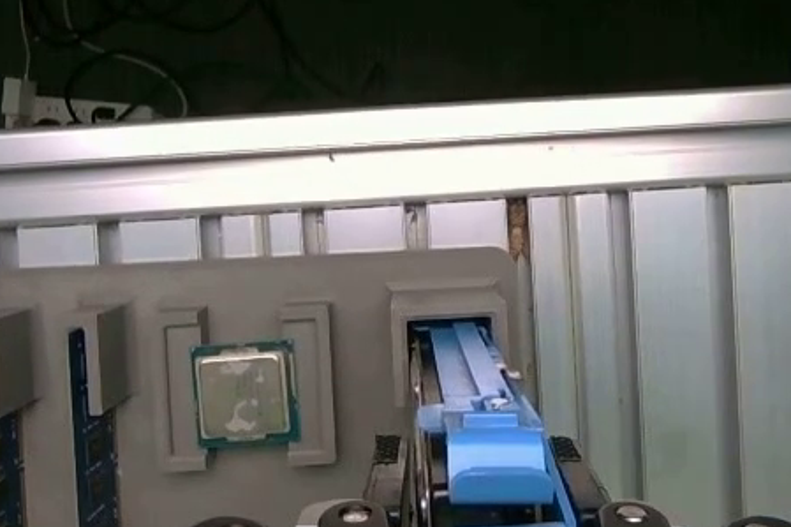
To pick up the processor, how wide is it across in centimeters?
4 cm
Camera distance of the processor in centimeters?
25 cm
Could you tell me how far apart the grey fixture tray at (127, 295) and the processor at (245, 392) really are in centimeters?
6 cm
Distance from camera: which is greater, the grey fixture tray or the disk?
the grey fixture tray
